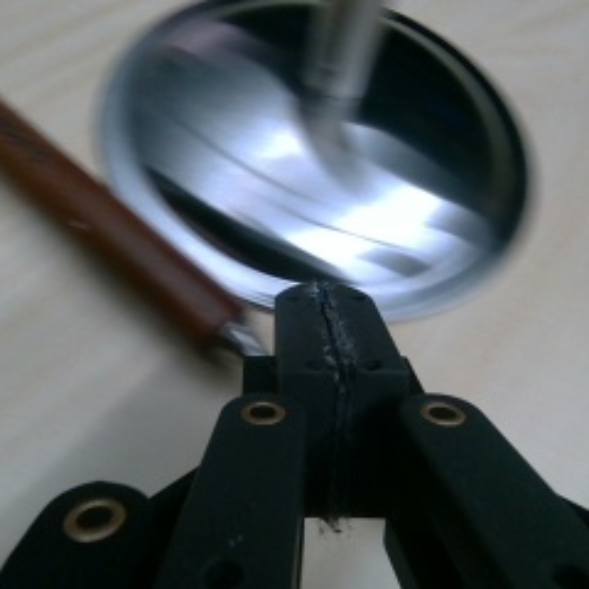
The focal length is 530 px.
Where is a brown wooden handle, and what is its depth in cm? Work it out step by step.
Pixel: (72, 197)
Edge pixels: (53, 217), (89, 176)
Apparent size = √((89 − 53)² + (217 − 176)²) = 55 px
True size ≈ 1.5 cm
Depth = focal length × true size ÷ apparent size = 530 × 1.5 ÷ 55 = 14.5 cm
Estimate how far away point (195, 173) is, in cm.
16.2
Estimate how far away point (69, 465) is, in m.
0.122
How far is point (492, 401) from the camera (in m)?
0.144
